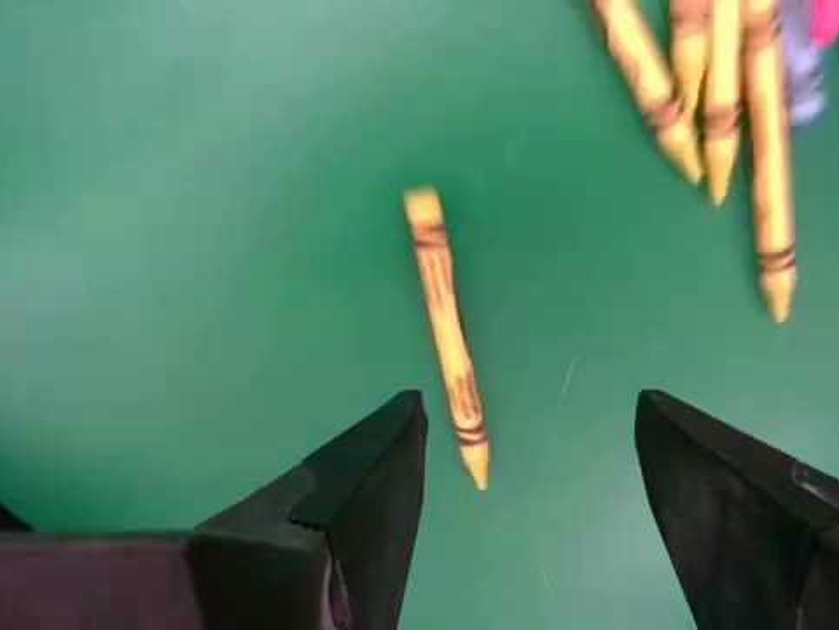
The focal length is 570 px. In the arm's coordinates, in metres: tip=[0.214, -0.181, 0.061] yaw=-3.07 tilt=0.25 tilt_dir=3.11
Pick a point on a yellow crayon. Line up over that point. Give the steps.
Yellow crayon: at (446, 333)
Where the gripper would land: (467, 321)
Offset right in the image ~ -0.007 m
Offset up in the image ~ -0.001 m
Image right, in the arm's axes = (cos(yaw), sin(yaw)) = (cos(-3.07), sin(-3.07)) = (-0.997, -0.072)
Image up, in the arm's axes = (-sin(yaw), cos(yaw)) = (0.072, -0.997)
Move = offset right * image right + offset up * image up = -0.007 * (-0.997, -0.072) + (-0.001) * (0.072, -0.997) = (0.007, 0.002) m
Target = tip + move = (0.214, -0.181) + (0.007, 0.002) = (0.221, -0.179) m
Length of the move = sqrt(0.007**2 + 0.002**2) = 0.007 m
Lined up to begin with (within 0.02 m)? 0.007 < 0.02, so yes
